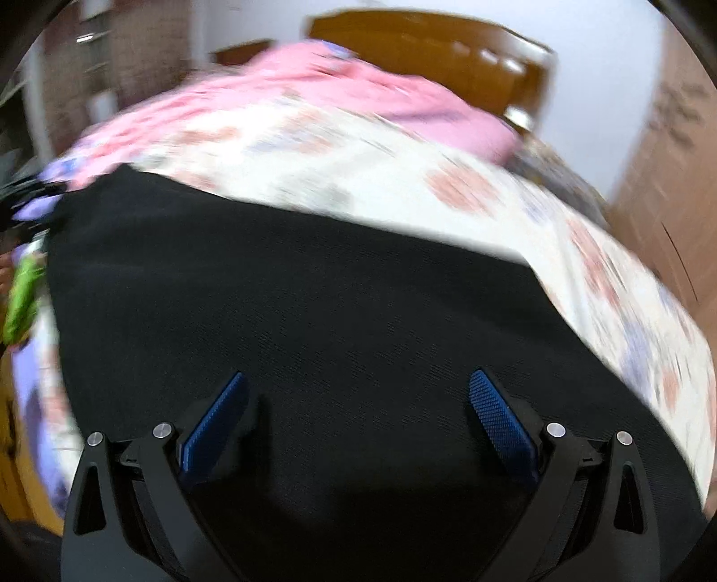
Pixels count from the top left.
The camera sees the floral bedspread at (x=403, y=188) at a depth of 26 centimetres.
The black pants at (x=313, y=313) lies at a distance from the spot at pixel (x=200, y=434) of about 8 centimetres.
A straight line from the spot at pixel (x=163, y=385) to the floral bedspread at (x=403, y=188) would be 26 centimetres long.
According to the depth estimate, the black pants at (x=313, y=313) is 13 centimetres from the camera.
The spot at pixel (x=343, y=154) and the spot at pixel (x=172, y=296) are 27 centimetres apart.
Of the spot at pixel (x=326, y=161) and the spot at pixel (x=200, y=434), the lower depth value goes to the spot at pixel (x=200, y=434).
